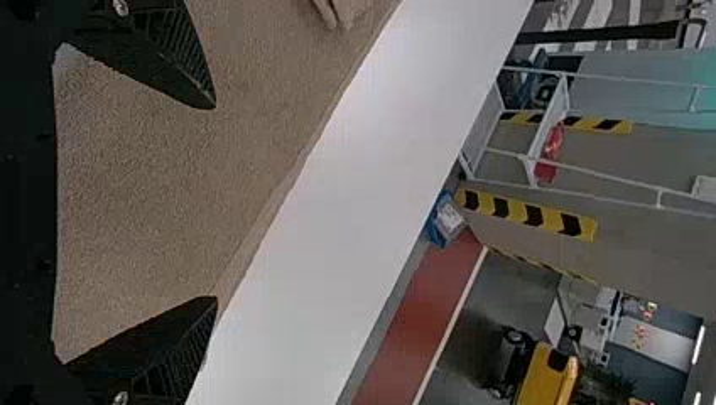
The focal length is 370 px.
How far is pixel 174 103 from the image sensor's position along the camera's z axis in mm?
231

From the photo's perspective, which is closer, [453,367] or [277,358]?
[277,358]

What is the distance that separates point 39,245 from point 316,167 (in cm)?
24.8

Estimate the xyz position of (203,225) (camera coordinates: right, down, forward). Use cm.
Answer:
(-11.5, 1.8, 26.4)

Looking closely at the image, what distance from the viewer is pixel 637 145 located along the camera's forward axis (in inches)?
75.44

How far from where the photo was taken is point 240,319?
1.032ft

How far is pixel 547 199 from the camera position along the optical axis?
200.4 centimetres

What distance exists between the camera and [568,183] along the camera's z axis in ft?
6.596

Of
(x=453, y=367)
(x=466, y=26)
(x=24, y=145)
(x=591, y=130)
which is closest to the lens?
(x=24, y=145)

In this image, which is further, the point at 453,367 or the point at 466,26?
the point at 453,367

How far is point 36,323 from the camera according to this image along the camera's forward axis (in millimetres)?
98

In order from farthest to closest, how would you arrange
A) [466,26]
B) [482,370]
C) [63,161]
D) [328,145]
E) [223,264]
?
[482,370] → [466,26] → [328,145] → [223,264] → [63,161]

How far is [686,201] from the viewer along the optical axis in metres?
1.685

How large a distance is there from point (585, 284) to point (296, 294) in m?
6.526

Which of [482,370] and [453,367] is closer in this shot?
[453,367]

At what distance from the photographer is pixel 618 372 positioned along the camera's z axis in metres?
10.787

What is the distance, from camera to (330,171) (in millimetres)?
352

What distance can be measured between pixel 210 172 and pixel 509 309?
13.514 feet

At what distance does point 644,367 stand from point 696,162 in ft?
39.337

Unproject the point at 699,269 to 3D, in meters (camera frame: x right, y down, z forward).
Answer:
(1.478, 0.300, 1.598)

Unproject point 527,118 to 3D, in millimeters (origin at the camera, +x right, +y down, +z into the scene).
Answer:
(1033, -516, 2297)

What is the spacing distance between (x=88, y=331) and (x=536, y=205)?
2112 millimetres

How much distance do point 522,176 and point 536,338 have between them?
3998mm
